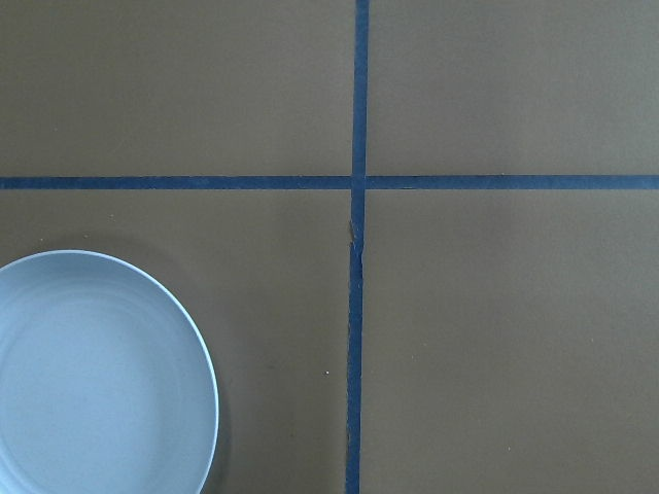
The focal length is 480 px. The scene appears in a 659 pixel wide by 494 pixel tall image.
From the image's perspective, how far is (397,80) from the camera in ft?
1.18

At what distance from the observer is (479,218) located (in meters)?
0.35

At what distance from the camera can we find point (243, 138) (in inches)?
14.52

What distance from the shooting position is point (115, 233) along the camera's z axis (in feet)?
1.23

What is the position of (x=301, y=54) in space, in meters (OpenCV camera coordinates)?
(-0.023, -0.148, 0.368)

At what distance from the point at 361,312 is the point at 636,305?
19.4 cm

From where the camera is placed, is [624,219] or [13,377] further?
[13,377]

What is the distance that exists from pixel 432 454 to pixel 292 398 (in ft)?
0.36

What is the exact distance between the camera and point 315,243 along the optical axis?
14.14 inches

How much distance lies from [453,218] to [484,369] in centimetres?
11.2

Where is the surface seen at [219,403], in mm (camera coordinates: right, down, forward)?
(-84, 120, 361)

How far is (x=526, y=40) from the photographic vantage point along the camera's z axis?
1.155 ft

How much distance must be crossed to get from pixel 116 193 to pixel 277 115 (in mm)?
142

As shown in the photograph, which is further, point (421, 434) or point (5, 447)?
point (5, 447)

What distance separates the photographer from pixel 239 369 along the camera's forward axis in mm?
361

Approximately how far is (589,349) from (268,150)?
10.85 inches

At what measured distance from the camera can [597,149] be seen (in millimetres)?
343

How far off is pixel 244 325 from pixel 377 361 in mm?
103

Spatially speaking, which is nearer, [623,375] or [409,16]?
[623,375]

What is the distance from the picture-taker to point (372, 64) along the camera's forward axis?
362 mm

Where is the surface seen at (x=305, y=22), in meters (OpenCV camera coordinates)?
(-0.020, -0.173, 0.369)
